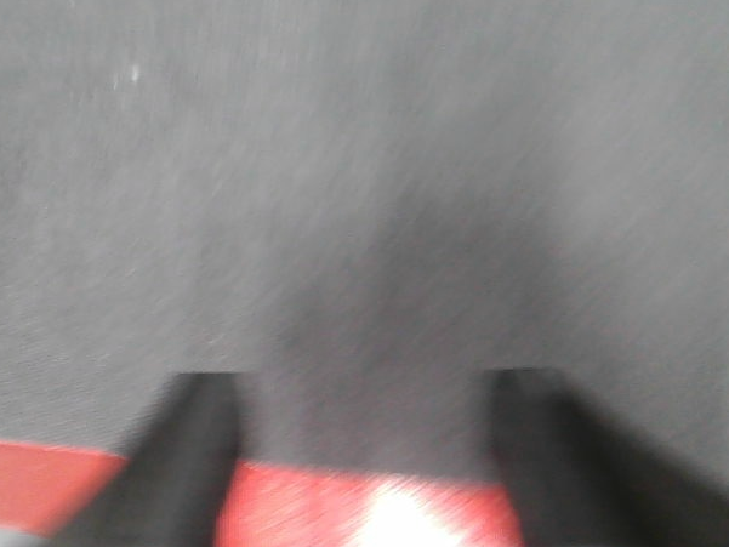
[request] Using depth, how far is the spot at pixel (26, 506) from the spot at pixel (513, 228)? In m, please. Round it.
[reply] ~0.18m.
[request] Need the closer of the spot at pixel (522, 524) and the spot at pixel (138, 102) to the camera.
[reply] The spot at pixel (522, 524).
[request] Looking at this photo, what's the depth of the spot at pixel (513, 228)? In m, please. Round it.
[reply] ~0.19m.
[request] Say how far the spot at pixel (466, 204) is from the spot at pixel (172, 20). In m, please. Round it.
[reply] ~0.13m.
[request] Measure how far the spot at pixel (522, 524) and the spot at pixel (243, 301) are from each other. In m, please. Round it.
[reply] ~0.12m.
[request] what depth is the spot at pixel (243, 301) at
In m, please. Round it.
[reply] ~0.20m.
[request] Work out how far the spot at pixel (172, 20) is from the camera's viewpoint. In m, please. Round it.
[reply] ~0.22m.
